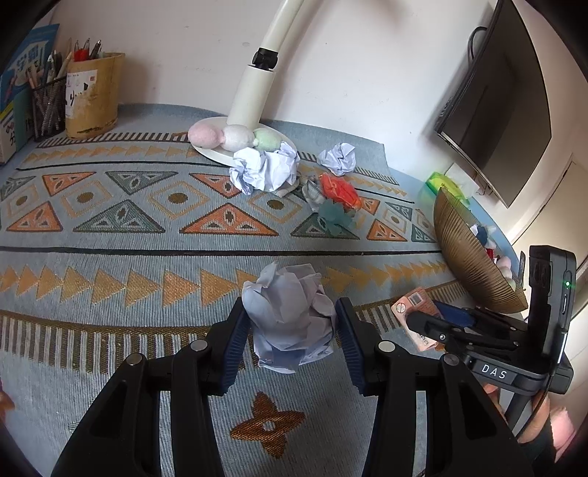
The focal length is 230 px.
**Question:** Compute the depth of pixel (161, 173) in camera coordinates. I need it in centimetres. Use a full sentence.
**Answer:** Relative to the camera, pixel (161, 173) sits at a depth of 20.2 cm.

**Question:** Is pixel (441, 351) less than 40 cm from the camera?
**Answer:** Yes.

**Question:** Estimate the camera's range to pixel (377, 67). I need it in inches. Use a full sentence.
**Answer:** Pixel (377, 67) is at a depth of 12.6 in.

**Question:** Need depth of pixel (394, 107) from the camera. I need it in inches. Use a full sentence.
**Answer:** The distance between the lens and pixel (394, 107) is 15.8 in.

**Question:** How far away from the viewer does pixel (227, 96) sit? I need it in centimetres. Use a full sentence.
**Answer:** Looking through the camera, pixel (227, 96) is about 31.5 cm away.

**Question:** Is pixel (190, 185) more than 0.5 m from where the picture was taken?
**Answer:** No.

